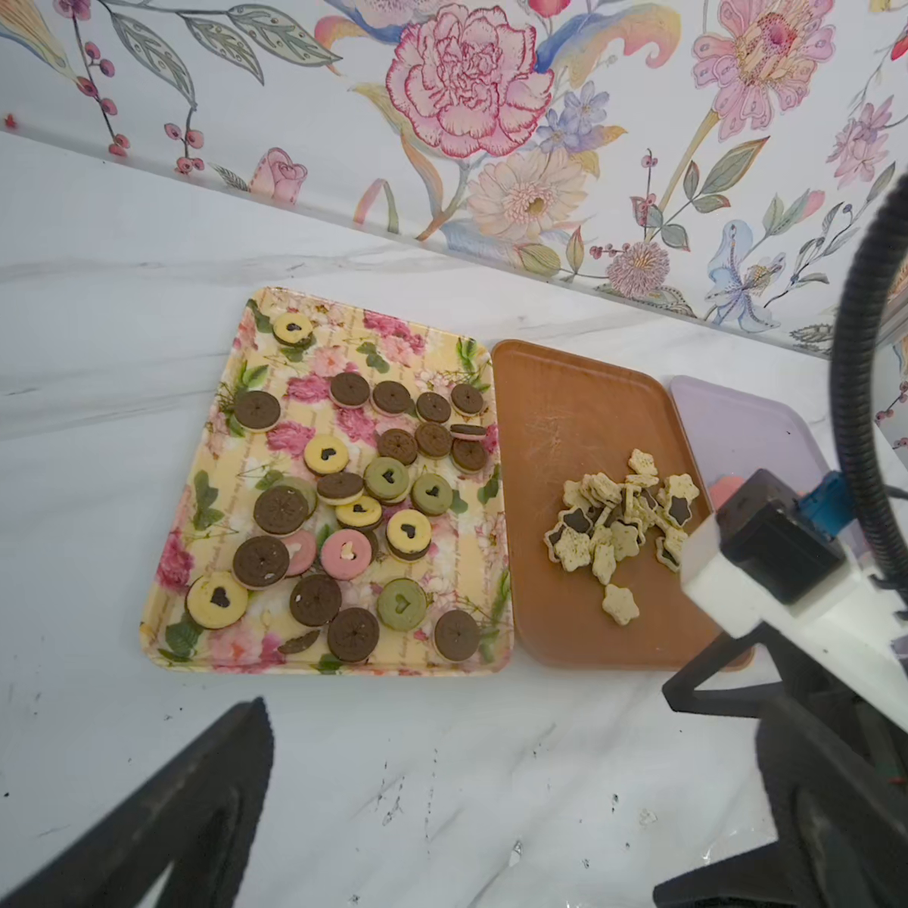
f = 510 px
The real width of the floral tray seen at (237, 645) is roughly 0.216 meters.
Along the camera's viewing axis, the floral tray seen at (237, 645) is 0.289 meters out.
